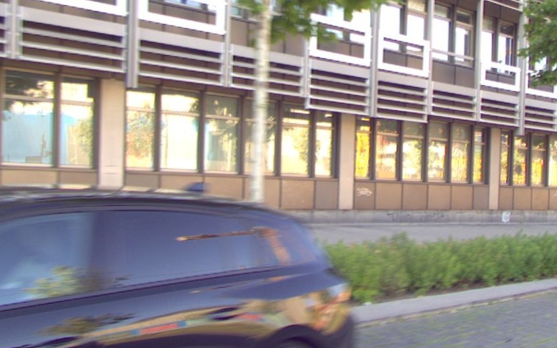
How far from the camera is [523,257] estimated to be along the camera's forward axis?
9.87 metres

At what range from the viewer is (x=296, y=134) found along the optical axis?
20.0 meters

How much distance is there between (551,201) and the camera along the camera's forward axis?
26498 mm

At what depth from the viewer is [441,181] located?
73.6 feet

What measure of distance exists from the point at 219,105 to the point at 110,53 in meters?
3.98

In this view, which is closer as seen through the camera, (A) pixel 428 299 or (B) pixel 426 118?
(A) pixel 428 299

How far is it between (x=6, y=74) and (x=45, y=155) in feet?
7.69

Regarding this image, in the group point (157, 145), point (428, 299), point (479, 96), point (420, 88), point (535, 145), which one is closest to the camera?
point (428, 299)

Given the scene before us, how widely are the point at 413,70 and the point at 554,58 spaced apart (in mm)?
4718

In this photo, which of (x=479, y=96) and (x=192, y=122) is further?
(x=479, y=96)

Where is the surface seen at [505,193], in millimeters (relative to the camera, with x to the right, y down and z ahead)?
(8690, 715, 24656)

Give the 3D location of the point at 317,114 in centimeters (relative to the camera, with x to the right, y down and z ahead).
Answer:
(117, -171, 1954)

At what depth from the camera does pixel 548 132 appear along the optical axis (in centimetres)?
2656

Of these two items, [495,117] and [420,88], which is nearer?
[420,88]

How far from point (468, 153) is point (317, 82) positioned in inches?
303

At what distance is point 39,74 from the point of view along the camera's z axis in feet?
51.0

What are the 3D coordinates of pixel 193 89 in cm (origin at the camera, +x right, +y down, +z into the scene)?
(-221, -211, 1708)

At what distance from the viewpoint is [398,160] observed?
70.6 feet

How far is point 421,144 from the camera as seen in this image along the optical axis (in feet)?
73.6

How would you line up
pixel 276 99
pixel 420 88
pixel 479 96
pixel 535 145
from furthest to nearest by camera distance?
1. pixel 535 145
2. pixel 479 96
3. pixel 420 88
4. pixel 276 99

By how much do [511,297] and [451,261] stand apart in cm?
89

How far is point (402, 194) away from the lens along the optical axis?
21.3m

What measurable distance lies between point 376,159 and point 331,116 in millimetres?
2065
